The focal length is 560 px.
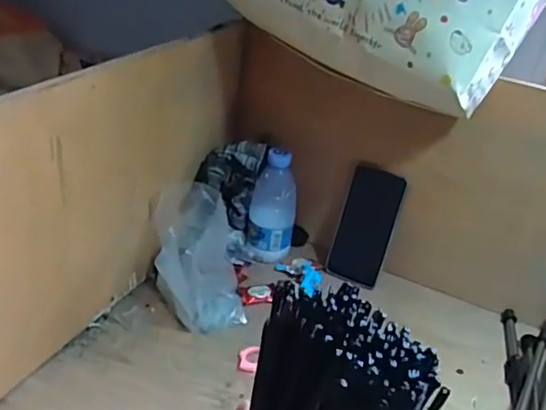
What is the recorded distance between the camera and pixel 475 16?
1.618 feet

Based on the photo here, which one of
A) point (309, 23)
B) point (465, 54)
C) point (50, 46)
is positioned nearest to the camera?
point (465, 54)

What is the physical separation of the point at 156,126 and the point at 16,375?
29.1cm

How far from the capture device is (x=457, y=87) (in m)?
0.504

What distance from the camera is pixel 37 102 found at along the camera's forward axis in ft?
1.448

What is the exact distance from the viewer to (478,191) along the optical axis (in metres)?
0.716

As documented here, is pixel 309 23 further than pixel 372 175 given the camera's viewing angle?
No

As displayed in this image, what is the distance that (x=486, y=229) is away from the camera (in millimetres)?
727

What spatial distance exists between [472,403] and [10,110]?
539 mm

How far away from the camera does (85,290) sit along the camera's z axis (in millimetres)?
614

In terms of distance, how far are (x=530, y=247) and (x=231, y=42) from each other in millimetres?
465

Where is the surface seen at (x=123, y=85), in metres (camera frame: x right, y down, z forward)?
(-0.143, -0.114, 0.533)

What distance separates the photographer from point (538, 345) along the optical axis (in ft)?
2.192

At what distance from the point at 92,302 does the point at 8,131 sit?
10.53 inches

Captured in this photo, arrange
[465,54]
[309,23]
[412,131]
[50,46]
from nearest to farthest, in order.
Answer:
[465,54] → [309,23] → [412,131] → [50,46]

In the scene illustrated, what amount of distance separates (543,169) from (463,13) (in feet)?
0.900

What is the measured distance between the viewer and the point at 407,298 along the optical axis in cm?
76.1

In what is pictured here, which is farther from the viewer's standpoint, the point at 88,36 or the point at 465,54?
the point at 88,36

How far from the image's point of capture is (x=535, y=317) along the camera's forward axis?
0.713 m

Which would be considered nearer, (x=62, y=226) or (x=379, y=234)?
(x=62, y=226)

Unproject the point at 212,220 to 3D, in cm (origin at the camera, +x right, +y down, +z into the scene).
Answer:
(-7.8, 2.0, 71.5)

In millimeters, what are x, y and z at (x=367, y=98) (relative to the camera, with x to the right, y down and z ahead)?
(120, -136, 711)

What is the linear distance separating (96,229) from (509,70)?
529mm
